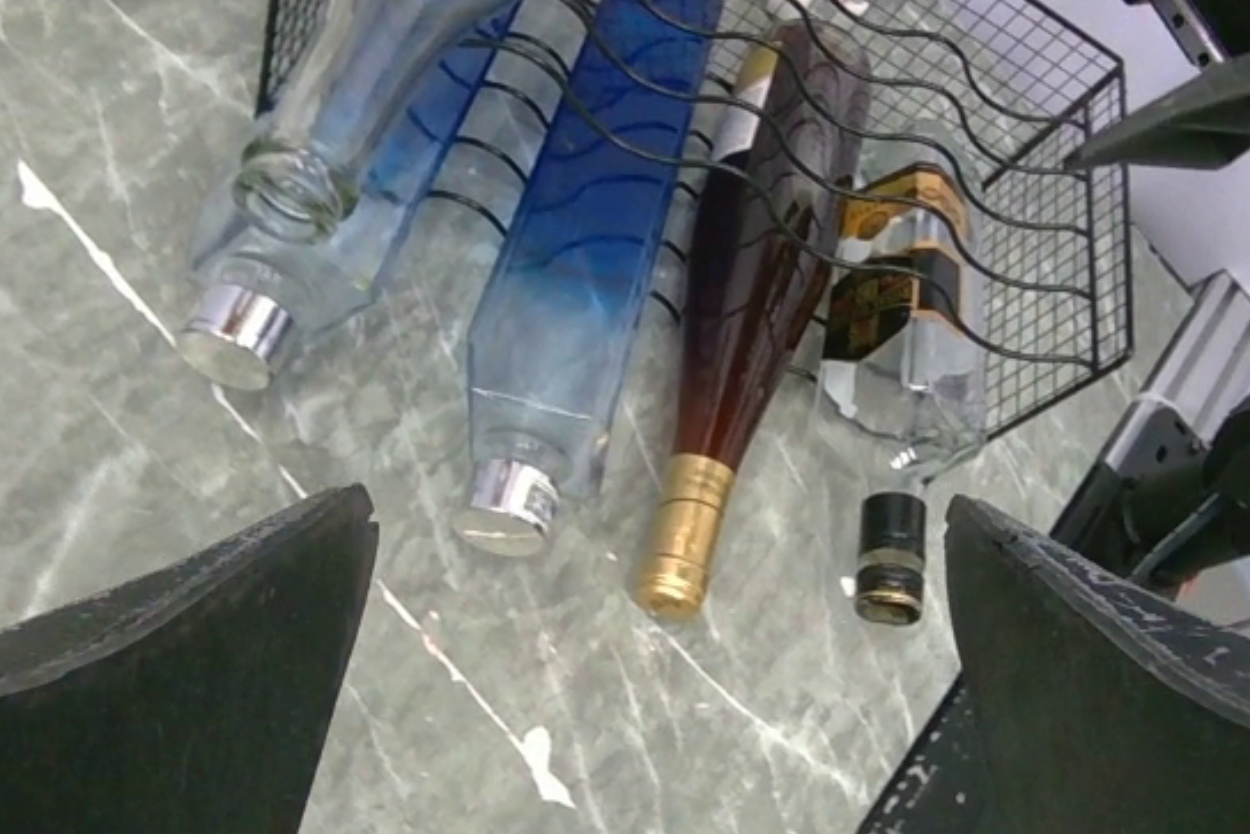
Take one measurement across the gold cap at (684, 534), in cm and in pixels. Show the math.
Real size: about 6.6 cm
Edges: (664, 616), (703, 457)
Apparent size = sqrt((703 - 664)^2 + (616 - 457)^2) = 164 px
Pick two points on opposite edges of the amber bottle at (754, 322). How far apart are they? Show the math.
Real size: about 5.5 cm
Edges: (686, 306), (800, 334)
Apparent size = sqrt((800 - 686)^2 + (334 - 306)^2) = 117 px
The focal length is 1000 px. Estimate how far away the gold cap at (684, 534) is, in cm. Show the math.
Distance = focal length * real size / apparent size = 1000 * 6.6 / 164 = 40.2 cm
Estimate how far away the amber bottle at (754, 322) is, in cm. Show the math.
Distance = focal length * real size / apparent size = 1000 * 5.5 / 117 = 47.0 cm
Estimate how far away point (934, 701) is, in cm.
48.4
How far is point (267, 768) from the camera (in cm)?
11.4
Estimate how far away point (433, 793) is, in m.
0.362
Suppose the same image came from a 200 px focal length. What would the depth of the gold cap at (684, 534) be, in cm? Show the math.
Distance = focal length * real size / apparent size = 200 * 6.6 / 164 = 8.0 cm
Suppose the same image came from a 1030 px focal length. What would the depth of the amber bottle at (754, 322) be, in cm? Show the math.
Distance = focal length * real size / apparent size = 1030 * 5.5 / 117 = 48.4 cm
